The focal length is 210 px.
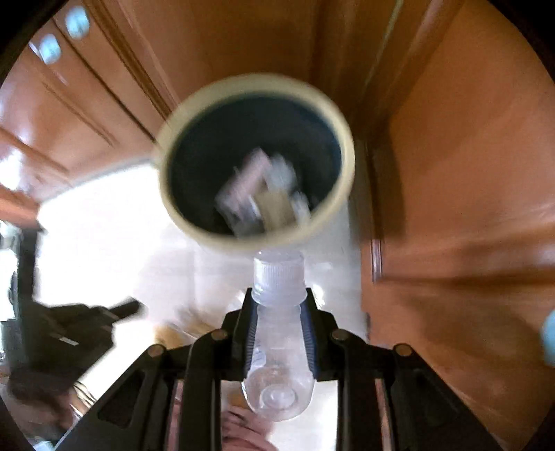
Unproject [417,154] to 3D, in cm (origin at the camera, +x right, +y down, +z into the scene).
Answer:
(13.3, -7.9, 15.8)

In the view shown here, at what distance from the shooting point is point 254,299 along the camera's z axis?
104 mm

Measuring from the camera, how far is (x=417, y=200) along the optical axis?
6.69 inches

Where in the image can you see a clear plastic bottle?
(277, 347)

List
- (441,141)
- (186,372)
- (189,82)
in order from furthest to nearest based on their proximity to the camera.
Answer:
(189,82) > (441,141) > (186,372)

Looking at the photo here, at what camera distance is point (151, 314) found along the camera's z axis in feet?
1.09

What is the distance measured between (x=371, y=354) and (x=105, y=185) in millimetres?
564

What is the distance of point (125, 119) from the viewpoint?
24.4 cm

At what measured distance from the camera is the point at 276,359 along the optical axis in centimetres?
10.5

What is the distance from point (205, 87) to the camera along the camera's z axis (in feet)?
0.76

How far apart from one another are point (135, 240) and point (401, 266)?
445mm

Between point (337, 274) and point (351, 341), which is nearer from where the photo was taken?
point (351, 341)

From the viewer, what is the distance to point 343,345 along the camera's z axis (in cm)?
7.0

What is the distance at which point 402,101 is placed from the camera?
6.15 inches

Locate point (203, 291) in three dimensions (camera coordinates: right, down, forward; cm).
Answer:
(-12.6, 9.2, 33.8)

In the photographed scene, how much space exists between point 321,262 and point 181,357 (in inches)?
10.84

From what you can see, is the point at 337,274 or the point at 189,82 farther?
the point at 337,274

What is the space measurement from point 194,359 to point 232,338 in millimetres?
20
